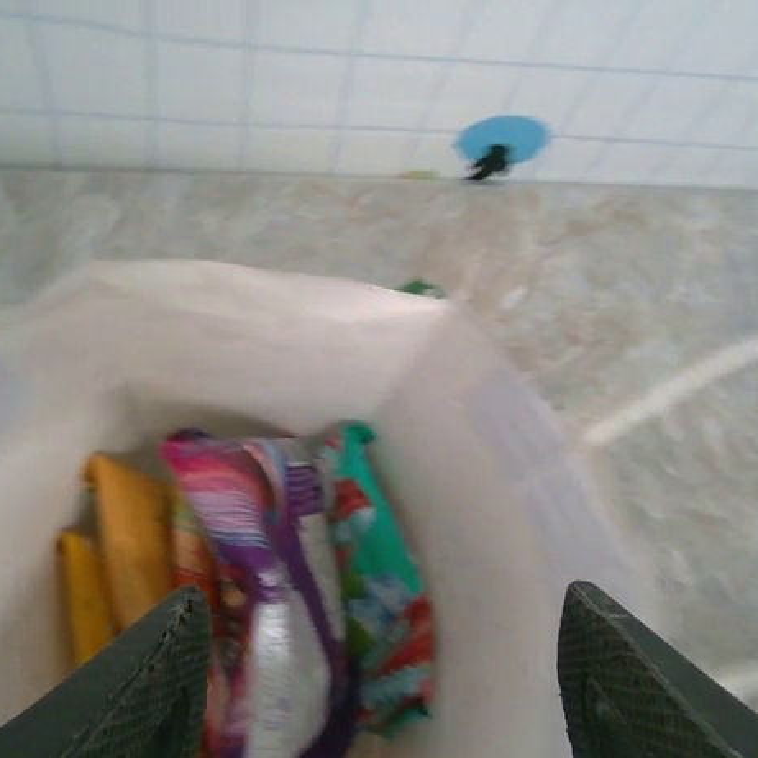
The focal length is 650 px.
Input: Would the purple packet @ (x=264, y=622) get closer to the centre if the camera's view shifted left?
Output: Yes.
Input: Which border of the image, left or right, is farther from the bag @ (x=502, y=493)?
Output: Left.
Input: Going to the teal packet @ (x=378, y=575) after the purple packet @ (x=264, y=622), would the gripper head left or right?
Output: Right.
Input: Does moving the bag @ (x=502, y=493) to the image centre require increasing its x-coordinate?
Output: No.
